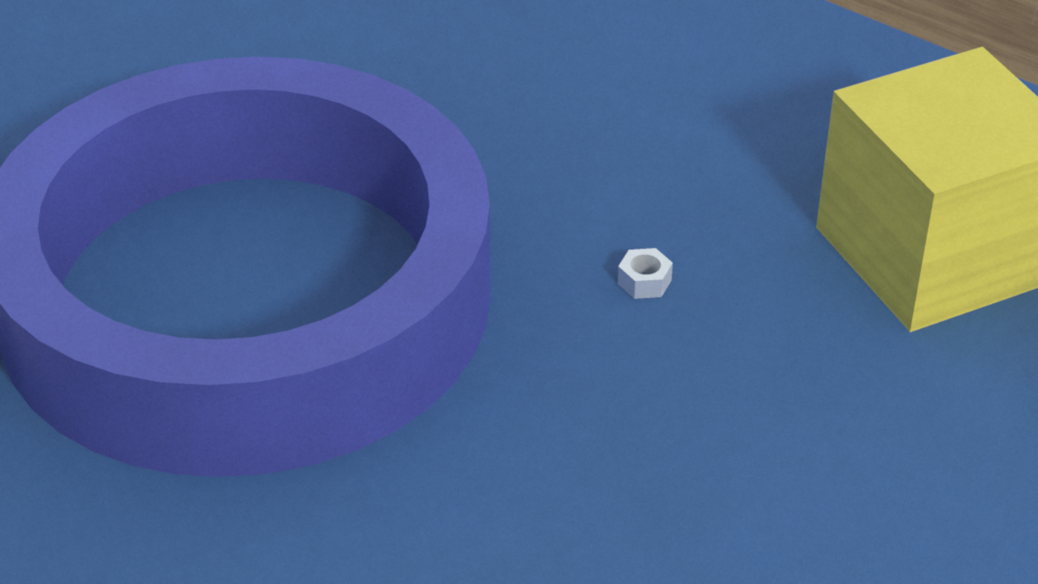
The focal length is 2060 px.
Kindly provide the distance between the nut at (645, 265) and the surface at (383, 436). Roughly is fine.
Approximately 70 mm.

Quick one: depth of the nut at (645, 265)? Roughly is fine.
Approximately 423 mm.

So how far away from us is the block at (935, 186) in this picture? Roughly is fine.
Approximately 389 mm.

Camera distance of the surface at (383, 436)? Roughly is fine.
Approximately 389 mm.

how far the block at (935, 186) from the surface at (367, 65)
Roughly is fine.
Approximately 148 mm.

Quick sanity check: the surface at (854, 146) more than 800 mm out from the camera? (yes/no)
No.

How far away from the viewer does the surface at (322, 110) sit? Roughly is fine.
Approximately 431 mm.

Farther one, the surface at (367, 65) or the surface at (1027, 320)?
The surface at (367, 65).

